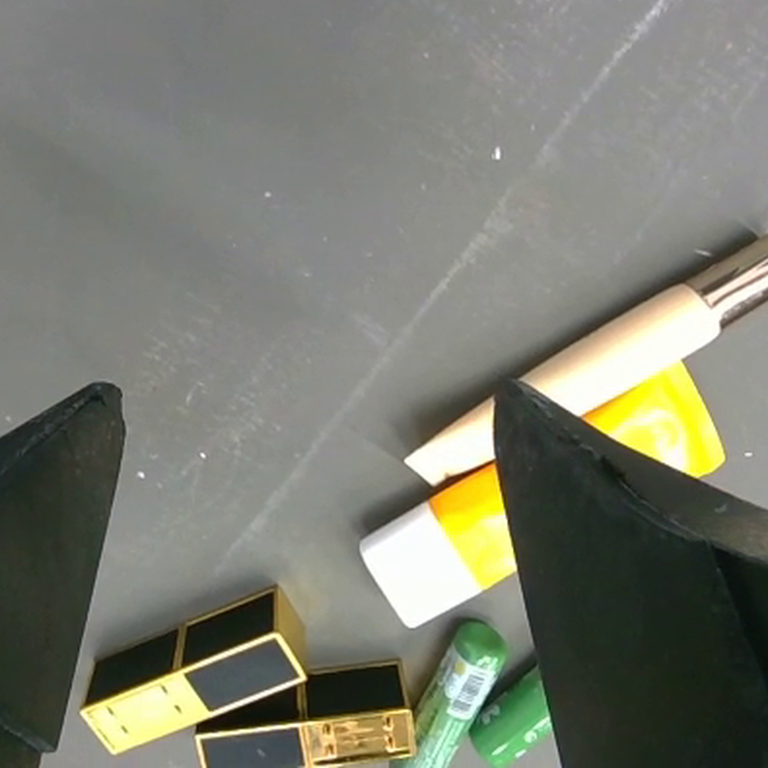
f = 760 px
> can u tell if the yellow-orange white-capped tube near (438, 555) is left or right of gripper
Use a full sentence.
From the hand's current position, the yellow-orange white-capped tube near (438, 555) is to the right.
> How far ahead of your fingertips is the yellow-orange white-capped tube near (438, 555), counting only the way the gripper faces? Use a full sentence.
Ignoring sideways offset, the yellow-orange white-capped tube near (438, 555) is ahead of the fingertips along the tool axis by 1.2 centimetres.
